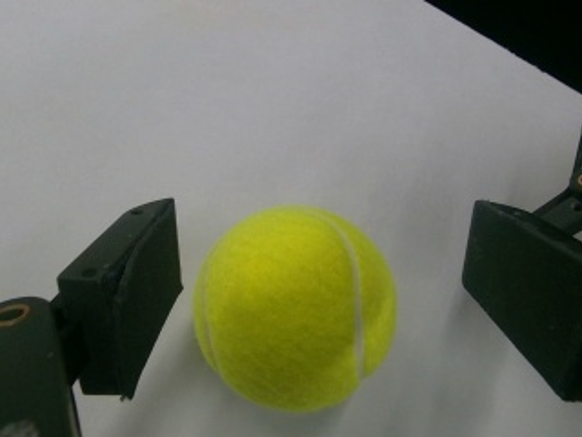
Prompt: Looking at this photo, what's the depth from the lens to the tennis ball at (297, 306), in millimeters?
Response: roughly 104 millimeters

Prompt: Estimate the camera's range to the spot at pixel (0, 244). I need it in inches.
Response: roughly 5.9 inches

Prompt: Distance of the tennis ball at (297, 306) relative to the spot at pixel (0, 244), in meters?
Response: roughly 0.123 meters

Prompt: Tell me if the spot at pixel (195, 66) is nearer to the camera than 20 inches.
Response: yes

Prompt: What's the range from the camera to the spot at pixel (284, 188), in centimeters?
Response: roughly 19.5 centimeters

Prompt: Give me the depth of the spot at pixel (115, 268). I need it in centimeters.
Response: roughly 7.1 centimeters

